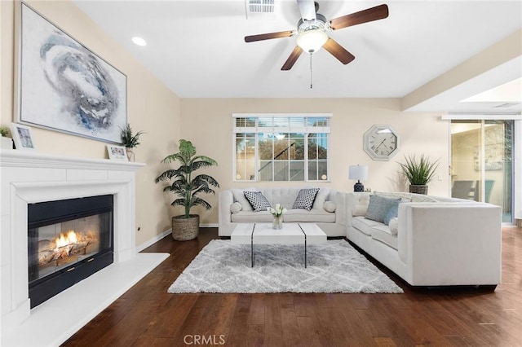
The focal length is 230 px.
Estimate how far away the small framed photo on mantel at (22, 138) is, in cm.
172.0
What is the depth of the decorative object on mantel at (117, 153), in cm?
278.5
